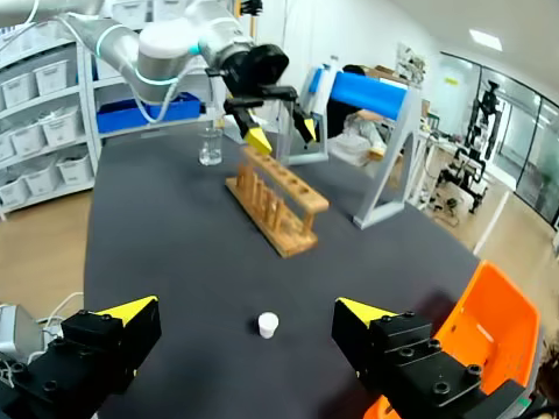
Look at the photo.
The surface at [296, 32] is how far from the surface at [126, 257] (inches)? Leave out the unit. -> 120.0
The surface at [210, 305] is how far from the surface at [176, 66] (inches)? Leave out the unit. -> 16.1
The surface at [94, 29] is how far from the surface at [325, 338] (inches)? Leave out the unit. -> 30.2
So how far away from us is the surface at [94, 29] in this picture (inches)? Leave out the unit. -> 13.3
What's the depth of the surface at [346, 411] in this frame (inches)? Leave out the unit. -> 7.3
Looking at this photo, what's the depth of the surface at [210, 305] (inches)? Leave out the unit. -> 11.1
